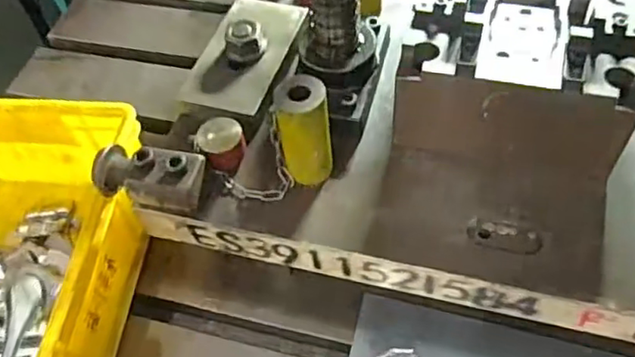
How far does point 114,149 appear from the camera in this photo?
0.529 metres

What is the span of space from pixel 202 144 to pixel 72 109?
0.180 metres

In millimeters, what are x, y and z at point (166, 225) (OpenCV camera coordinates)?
(-134, 41, 538)

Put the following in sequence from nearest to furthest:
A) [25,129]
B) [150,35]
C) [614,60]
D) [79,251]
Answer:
1. [614,60]
2. [79,251]
3. [25,129]
4. [150,35]

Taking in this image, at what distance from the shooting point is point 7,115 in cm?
63.1

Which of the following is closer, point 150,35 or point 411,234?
point 411,234

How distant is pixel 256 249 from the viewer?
0.526m

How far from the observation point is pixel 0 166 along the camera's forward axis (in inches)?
26.56

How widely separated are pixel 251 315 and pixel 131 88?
0.355 meters

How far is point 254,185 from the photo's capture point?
1.730 ft

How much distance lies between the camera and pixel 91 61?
0.813 metres

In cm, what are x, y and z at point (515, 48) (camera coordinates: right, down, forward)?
(15.5, -10.2, 47.7)

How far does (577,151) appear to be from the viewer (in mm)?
514

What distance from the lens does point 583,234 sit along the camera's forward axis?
18.89 inches

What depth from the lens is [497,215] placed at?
0.499 metres

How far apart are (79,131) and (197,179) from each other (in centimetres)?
20.5

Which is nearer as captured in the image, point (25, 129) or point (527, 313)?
point (527, 313)

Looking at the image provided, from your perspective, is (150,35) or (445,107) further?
(150,35)

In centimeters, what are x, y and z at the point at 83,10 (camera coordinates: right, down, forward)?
(-34.4, -24.8, 89.3)

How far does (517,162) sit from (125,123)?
14.48 inches

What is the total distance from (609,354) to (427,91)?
286 millimetres

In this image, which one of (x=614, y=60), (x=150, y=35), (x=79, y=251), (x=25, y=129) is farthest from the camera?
(x=150, y=35)

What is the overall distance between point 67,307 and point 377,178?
27.3 centimetres
